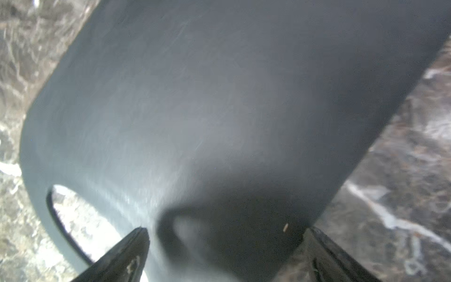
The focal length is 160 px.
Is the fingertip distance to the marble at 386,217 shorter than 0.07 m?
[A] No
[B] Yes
[A]
